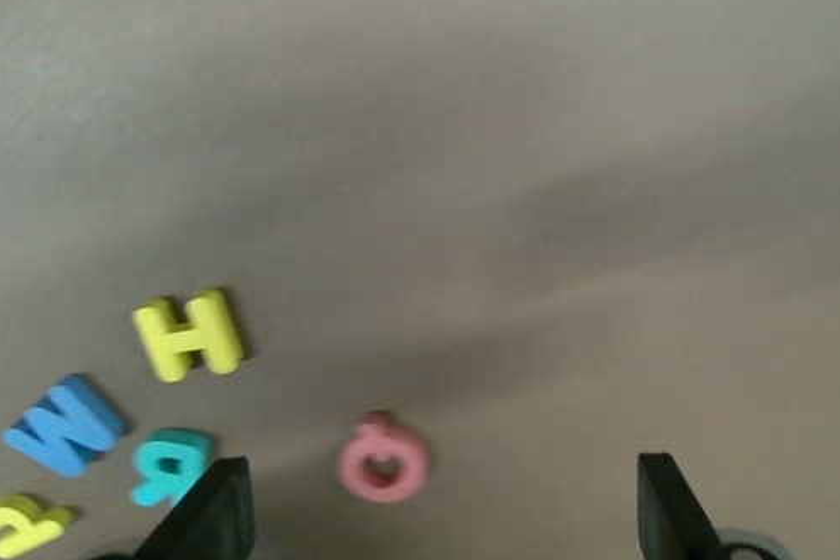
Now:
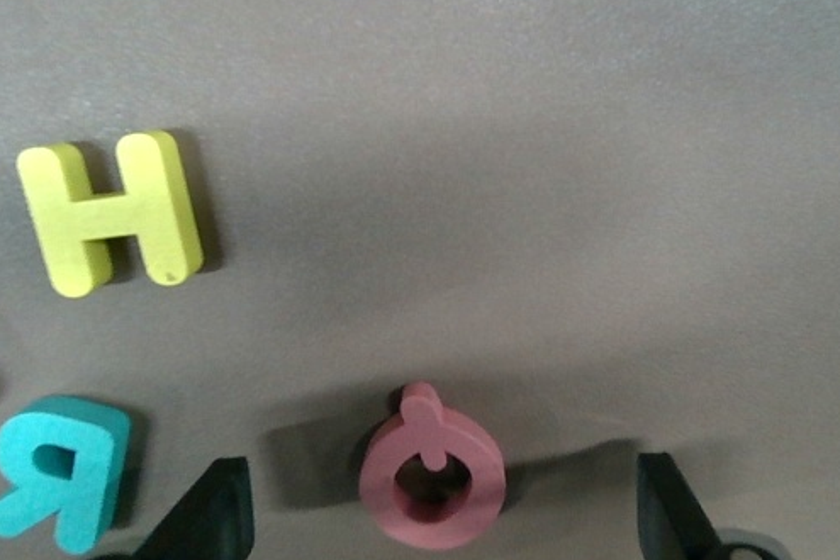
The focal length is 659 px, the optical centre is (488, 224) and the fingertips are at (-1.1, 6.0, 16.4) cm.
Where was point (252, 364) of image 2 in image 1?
[274, 407]
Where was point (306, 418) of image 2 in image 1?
[308, 434]
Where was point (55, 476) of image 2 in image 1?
[171, 473]
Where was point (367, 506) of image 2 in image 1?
[343, 482]
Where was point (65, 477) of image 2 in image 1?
[176, 474]
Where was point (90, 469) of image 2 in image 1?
[190, 468]
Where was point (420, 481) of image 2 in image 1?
[377, 466]
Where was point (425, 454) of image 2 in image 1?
[377, 453]
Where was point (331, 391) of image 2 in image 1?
[323, 417]
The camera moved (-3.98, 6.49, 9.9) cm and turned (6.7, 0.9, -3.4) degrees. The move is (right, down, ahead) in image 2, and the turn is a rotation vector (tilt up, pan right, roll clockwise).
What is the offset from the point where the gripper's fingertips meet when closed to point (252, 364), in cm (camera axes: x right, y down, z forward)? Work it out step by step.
Same point in image 1: (274, 407)
Lens distortion: small
With the camera's turn undone = (274, 407) rotated by (-6.7, -0.9, 3.4) degrees = (240, 480)
Disparity in y = 480 - 364 = 116 px
Pixels from centre = 480 - 224 = 256 px
Depth = (focal length * move down - pixels from centre * move ahead) / disparity = (659 * 6.49 - 256 * 9.9) / 116 = (4276.91 - 2534.4) / 116 = 1742.51 / 116 = 15.0 cm
Right of the camera = (x - centre x) * depth / focal length = (252 - 488) * 15.0 / 659 = -5.4 cm
Down from the camera = (y - centre y) * depth / focal length = (364 - 224) * 15.0 / 659 = 3.2 cm
Offset = (right, down, depth) - fingertips = (-5.4, 3.2, 15.0) - (-1.1, 6.0, 16.4) = (-4.3, -2.8, -1.4) cm
Between the fingers? no
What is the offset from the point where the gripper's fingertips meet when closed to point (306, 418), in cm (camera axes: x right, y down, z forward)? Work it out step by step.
Same point in image 1: (308, 434)
Lens distortion: small
With the camera's turn undone = (308, 434) rotated by (-6.7, -0.9, 3.4) degrees = (273, 512)
Disparity in y = 512 - 418 = 94 px
Pixels from centre = 512 - 224 = 288 px
Depth = (focal length * move down - pixels from centre * move ahead) / disparity = (659 * 6.49 - 288 * 9.9) / 94 = (4276.91 - 2851.2) / 94 = 1425.71 / 94 = 15.2 cm
Right of the camera = (x - centre x) * depth / focal length = (306 - 488) * 15.2 / 659 = -4.2 cm
Down from the camera = (y - centre y) * depth / focal length = (418 - 224) * 15.2 / 659 = 4.5 cm
Offset = (right, down, depth) - fingertips = (-4.2, 4.5, 15.2) - (-1.1, 6.0, 16.4) = (-3.1, -1.5, -1.2) cm
Between the fingers? maybe
